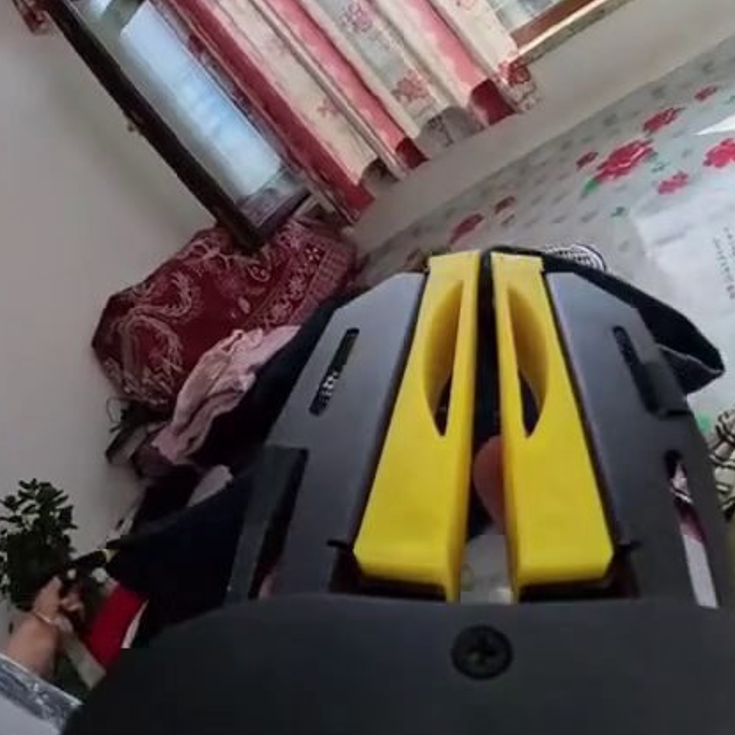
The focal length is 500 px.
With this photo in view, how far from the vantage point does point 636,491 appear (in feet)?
0.210

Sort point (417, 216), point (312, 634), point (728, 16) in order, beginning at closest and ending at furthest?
point (312, 634), point (728, 16), point (417, 216)

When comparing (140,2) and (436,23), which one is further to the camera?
(140,2)

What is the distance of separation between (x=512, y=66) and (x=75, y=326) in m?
1.722

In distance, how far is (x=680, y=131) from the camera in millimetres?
904

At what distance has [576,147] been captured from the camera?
128.0cm

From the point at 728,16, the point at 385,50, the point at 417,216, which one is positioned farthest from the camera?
the point at 417,216

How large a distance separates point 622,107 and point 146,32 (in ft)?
6.011

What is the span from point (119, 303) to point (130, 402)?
347 mm

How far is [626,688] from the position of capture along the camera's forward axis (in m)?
0.043

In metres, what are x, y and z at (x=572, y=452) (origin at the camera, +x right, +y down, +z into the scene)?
(0.030, 0.014, 0.071)

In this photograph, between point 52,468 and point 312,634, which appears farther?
point 52,468

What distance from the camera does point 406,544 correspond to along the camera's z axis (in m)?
0.067

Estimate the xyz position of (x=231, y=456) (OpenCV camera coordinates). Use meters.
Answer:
(-0.284, 0.187, 1.036)

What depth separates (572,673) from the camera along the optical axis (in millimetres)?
46

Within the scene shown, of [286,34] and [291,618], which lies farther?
[286,34]

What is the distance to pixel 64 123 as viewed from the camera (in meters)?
1.767

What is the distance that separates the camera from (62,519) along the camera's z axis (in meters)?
1.252

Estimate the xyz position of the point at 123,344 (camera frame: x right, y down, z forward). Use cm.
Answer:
(-83.8, -5.1, 163.3)

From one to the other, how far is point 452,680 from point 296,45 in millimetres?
1727

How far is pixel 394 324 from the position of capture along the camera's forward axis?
3.78 inches

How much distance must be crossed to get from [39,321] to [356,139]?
129.0 centimetres

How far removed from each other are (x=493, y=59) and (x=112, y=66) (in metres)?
1.327
